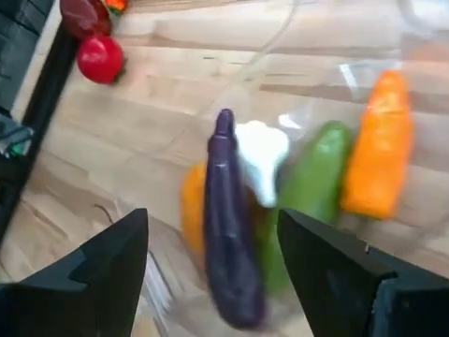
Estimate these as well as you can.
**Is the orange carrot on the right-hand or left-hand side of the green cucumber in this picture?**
right

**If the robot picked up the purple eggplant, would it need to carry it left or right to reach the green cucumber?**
right

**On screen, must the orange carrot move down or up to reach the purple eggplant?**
down

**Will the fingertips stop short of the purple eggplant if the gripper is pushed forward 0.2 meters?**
no

